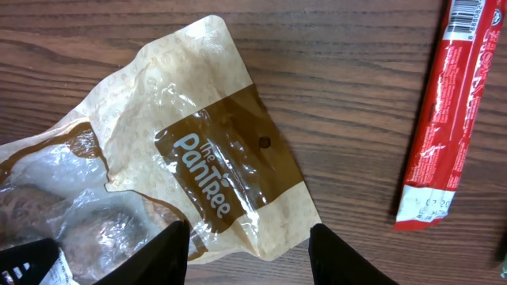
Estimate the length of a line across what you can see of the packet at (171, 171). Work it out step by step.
Physical span ≈ 17.2 cm
Edge pixels: (44, 237), (271, 120)
Span in the image = sqrt((271 - 44)^2 + (237 - 120)^2) = 255 px
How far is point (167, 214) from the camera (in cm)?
16.5
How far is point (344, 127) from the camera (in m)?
0.156
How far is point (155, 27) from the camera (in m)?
0.147
